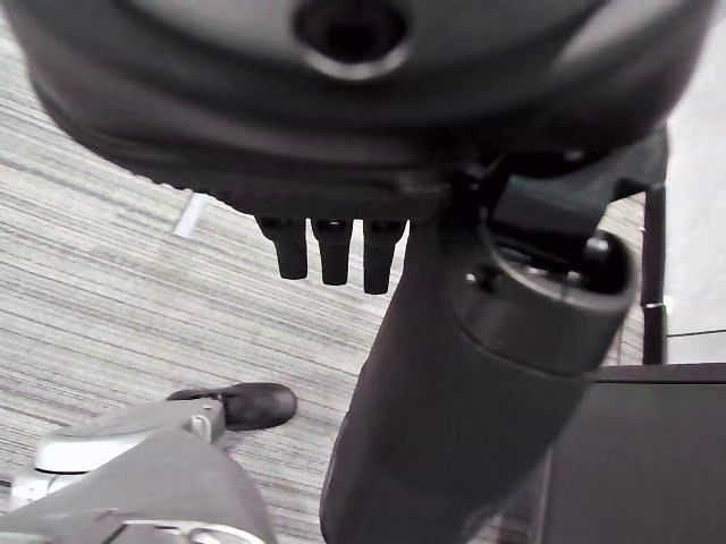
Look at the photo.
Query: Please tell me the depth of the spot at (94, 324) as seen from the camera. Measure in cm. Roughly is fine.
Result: 47
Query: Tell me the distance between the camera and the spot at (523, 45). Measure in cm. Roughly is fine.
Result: 4
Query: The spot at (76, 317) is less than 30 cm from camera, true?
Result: Nope.
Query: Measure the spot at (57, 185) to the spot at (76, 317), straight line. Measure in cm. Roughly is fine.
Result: 20
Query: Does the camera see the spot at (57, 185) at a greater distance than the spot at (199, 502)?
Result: Yep.
